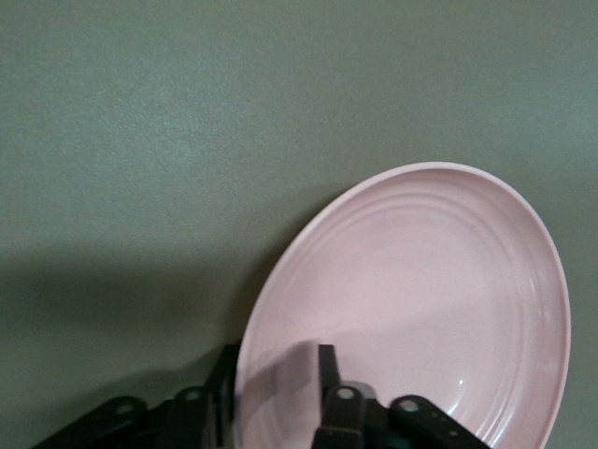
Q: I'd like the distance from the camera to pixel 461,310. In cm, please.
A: 19.8
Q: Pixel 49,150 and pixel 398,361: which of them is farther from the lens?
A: pixel 398,361
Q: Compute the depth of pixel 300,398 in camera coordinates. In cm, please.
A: 15.7
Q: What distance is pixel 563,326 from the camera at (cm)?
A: 20.6
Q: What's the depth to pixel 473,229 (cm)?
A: 18.9
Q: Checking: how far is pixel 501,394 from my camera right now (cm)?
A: 21.1
